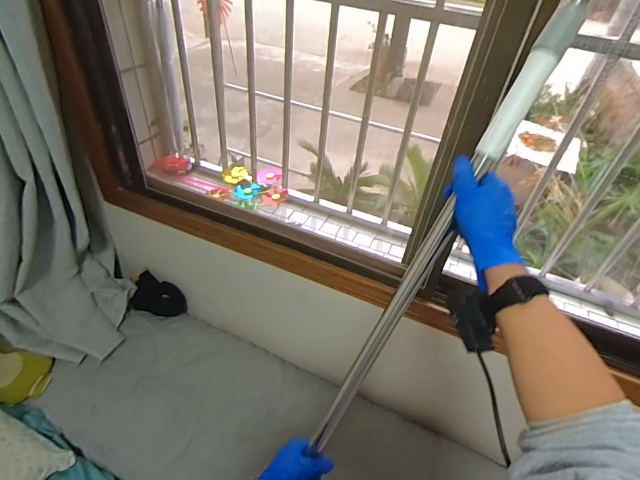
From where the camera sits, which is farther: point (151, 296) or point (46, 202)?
point (151, 296)

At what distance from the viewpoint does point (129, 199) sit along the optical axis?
4.273 feet

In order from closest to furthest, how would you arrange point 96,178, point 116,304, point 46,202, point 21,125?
point 21,125, point 46,202, point 96,178, point 116,304

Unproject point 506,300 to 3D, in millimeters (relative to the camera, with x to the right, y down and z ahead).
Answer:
(191, 62, 386)

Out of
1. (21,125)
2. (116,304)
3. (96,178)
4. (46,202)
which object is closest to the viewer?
(21,125)

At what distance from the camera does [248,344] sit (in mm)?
1478

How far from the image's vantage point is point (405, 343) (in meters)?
1.237

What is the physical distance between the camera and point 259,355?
4.641 feet

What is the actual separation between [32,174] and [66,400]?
71.8 cm

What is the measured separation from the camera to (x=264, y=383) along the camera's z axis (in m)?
1.306

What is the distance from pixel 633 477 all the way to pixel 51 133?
131.4cm

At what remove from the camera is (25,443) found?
1055 millimetres

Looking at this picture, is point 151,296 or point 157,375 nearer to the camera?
point 157,375

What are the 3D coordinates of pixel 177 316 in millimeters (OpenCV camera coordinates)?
(-576, 309, 1529)

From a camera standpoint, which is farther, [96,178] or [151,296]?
[151,296]

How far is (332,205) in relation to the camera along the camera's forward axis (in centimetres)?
130.1

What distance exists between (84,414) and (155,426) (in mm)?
224

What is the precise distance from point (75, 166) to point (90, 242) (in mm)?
327

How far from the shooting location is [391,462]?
1.245 meters

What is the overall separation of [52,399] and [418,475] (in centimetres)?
120.1

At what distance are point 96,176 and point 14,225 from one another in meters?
0.274

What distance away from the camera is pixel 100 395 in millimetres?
1240

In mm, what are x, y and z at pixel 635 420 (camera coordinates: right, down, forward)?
(252, 144, 302)
